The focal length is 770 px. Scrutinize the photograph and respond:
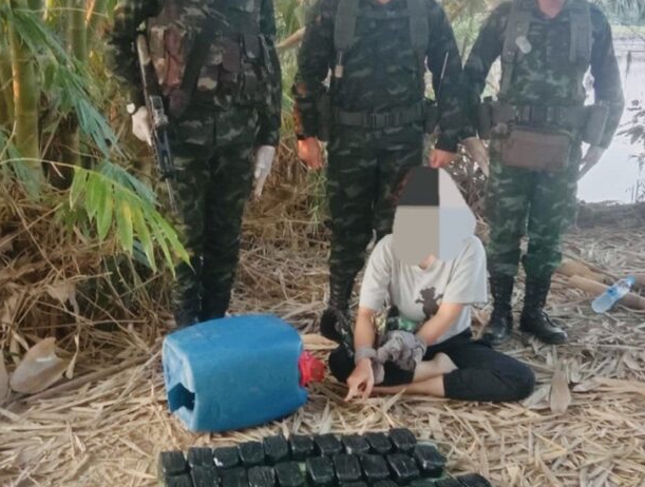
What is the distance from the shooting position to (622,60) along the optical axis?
469cm

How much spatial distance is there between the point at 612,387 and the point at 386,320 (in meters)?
0.87

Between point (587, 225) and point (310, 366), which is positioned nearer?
point (310, 366)

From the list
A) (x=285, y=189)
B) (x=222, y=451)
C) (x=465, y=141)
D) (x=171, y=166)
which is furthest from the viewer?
(x=285, y=189)

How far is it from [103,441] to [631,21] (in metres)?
3.71

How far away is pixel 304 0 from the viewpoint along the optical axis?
4371 millimetres

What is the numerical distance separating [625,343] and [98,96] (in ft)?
8.05

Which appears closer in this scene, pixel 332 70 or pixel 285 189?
pixel 332 70

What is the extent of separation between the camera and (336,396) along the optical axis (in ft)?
8.99

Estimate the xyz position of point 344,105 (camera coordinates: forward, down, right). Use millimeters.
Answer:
(3000, -541, 87)

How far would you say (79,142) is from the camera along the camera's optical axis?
312cm

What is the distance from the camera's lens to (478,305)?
355 cm

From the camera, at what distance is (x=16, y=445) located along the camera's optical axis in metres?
2.40

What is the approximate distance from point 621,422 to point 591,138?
1.14 metres

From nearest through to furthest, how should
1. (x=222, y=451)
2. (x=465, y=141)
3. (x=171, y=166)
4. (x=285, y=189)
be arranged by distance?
(x=222, y=451), (x=171, y=166), (x=465, y=141), (x=285, y=189)

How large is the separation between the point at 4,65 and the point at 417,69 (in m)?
1.54

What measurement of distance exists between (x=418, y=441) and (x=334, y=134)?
1245 millimetres

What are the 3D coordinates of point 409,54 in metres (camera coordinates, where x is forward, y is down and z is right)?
(2.94, -0.73, 0.34)

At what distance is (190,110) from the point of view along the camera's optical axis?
2.75 m

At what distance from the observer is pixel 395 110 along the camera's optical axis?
2.99m

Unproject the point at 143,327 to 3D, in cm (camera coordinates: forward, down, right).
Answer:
(319, 34, -74)

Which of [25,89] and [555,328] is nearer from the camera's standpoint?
[25,89]

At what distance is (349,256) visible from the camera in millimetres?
3213
